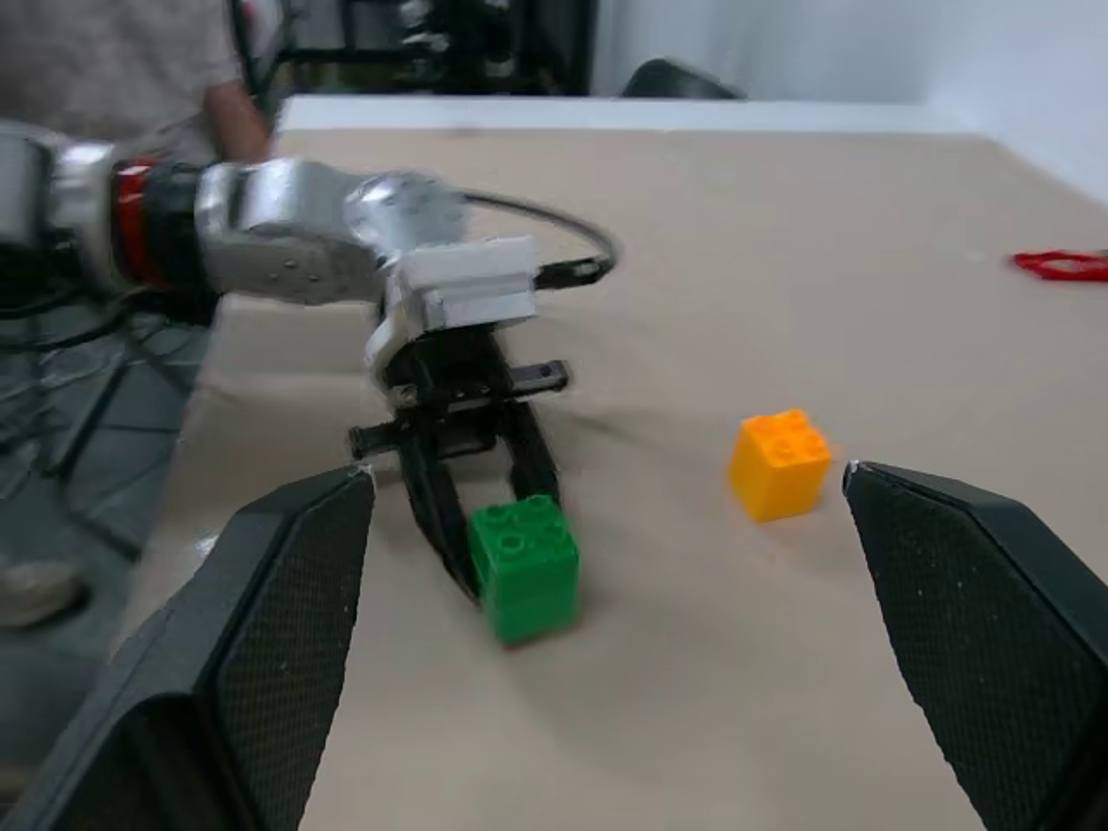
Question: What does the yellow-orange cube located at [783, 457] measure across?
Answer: ~45 millimeters.

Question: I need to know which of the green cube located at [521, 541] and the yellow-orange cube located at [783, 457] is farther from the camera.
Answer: The yellow-orange cube.

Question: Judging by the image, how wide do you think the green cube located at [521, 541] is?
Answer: ~37 millimeters.

